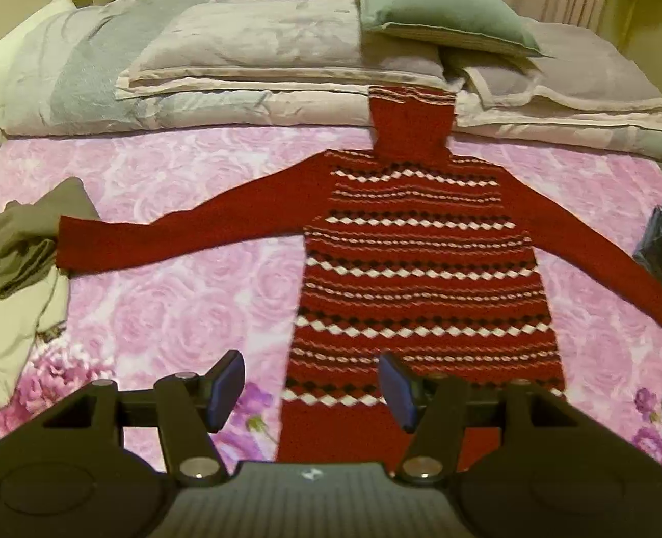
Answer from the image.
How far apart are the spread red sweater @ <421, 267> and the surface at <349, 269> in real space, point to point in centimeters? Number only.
11.7
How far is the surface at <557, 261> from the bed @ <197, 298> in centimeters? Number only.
64.0
